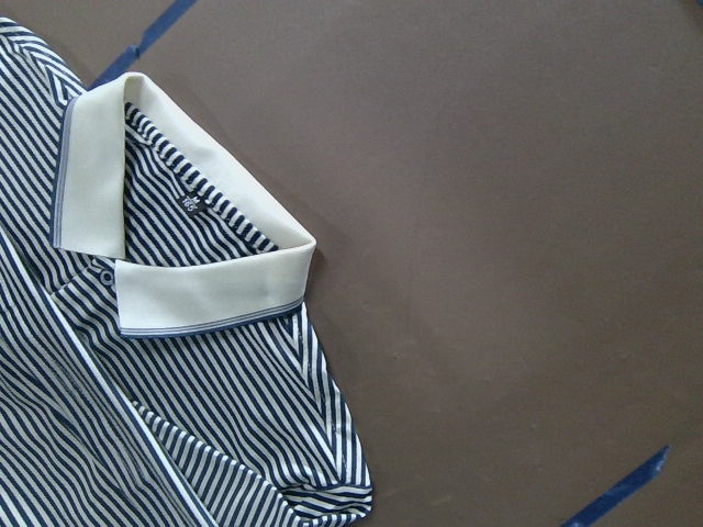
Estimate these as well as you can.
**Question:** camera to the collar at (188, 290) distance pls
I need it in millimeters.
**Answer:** 316 millimeters

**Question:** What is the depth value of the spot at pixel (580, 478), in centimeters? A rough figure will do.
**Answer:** 29 centimeters

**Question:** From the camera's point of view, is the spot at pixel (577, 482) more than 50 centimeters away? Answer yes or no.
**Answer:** no

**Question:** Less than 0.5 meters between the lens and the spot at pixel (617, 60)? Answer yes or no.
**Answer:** yes

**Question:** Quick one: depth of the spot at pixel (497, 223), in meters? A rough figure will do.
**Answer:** 0.30 meters

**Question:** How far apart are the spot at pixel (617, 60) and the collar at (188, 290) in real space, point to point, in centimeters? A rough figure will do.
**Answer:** 29 centimeters

